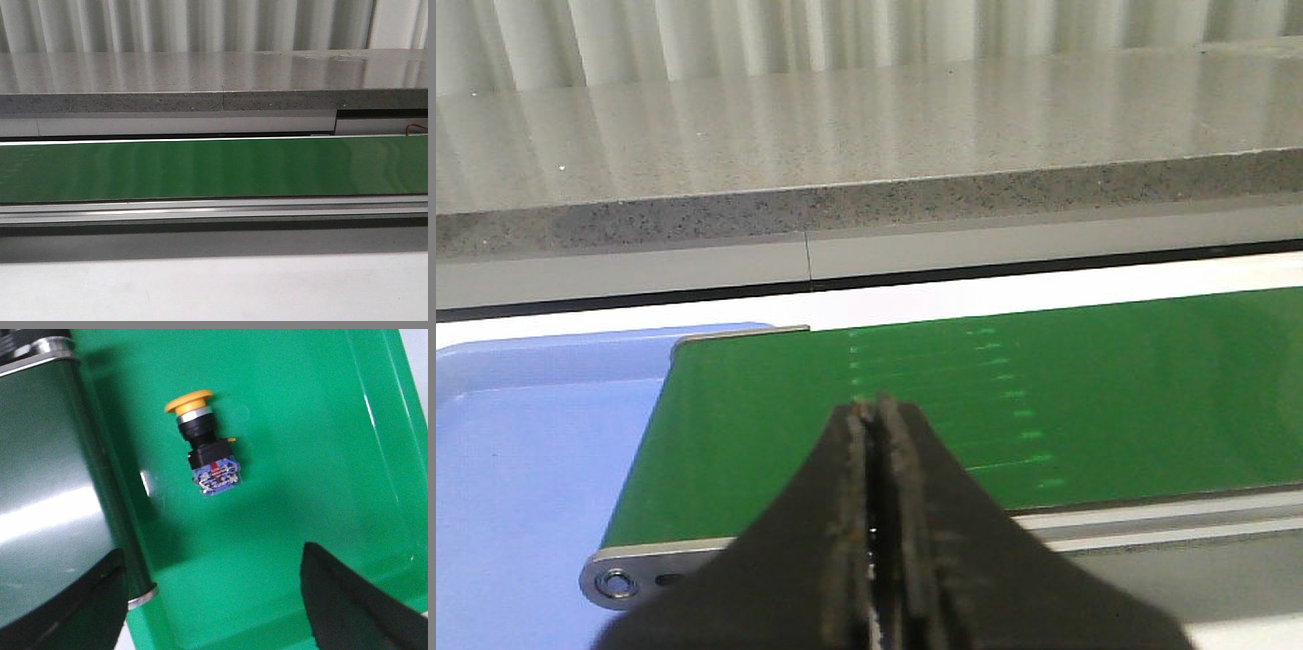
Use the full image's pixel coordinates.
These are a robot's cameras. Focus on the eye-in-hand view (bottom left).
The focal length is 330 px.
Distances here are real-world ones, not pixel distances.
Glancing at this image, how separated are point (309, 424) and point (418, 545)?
137mm

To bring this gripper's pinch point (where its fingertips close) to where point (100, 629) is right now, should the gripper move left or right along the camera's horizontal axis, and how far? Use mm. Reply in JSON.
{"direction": "left", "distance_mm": 33}

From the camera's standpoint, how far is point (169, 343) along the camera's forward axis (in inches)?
10.58

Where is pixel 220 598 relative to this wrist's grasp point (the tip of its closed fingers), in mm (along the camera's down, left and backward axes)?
(64, -4, -156)

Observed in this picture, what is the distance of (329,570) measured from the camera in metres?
0.092

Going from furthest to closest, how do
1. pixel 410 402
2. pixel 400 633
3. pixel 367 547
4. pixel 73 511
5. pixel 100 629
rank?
1. pixel 367 547
2. pixel 410 402
3. pixel 73 511
4. pixel 100 629
5. pixel 400 633

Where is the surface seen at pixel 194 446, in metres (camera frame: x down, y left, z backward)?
(-0.026, 0.013, -0.246)

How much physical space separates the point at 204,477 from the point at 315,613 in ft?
0.493

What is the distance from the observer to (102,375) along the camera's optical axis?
26.3 cm

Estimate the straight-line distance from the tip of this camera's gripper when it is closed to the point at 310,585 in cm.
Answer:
3.0

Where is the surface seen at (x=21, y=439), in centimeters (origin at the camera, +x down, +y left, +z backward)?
(-2.5, 11.2, -19.6)

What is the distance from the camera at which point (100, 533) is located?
0.200 meters

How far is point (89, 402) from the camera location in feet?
0.686

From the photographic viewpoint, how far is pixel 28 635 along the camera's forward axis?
66 millimetres

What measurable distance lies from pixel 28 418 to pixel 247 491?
0.164 metres

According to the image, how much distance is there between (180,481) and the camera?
26.9cm

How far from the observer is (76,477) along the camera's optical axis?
0.199m

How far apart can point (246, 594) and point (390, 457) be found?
0.166 m

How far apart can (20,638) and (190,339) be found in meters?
0.253

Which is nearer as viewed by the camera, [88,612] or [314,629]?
[88,612]

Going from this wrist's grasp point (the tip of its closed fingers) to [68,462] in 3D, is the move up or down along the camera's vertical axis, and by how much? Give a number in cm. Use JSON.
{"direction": "up", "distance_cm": 4.4}

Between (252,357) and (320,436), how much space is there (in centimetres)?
8.6

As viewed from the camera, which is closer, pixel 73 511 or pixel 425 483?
pixel 73 511

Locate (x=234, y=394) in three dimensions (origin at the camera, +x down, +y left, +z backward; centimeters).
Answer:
(-7.2, -1.9, -27.2)

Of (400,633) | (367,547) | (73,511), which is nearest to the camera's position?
(400,633)

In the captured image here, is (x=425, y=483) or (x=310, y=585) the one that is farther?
(x=425, y=483)

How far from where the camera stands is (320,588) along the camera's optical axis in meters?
0.097
